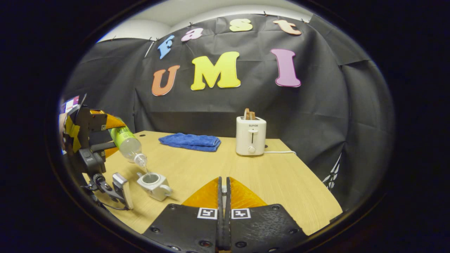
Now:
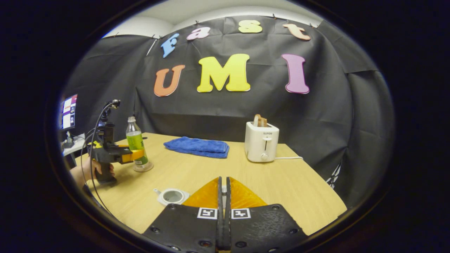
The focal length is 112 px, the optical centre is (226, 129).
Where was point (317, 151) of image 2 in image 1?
[313, 146]
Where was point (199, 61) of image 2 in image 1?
[193, 60]
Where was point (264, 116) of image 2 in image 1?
[253, 110]
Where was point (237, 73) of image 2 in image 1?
[228, 70]
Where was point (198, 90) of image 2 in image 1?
[192, 88]
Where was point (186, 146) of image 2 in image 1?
[179, 141]
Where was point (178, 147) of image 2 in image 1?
[171, 142]
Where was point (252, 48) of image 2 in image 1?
[242, 45]
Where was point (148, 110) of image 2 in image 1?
[146, 109]
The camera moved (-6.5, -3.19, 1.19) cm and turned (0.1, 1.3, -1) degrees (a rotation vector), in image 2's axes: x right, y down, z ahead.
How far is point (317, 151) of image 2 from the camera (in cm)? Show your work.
Match in image 1: (313, 146)
Lens distortion: too large to triangulate
Depth by eye ≈ 56.1 cm
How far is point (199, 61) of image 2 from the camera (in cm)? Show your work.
Match in image 1: (193, 60)
Lens distortion: too large to triangulate
Depth by eye ≈ 66.8 cm
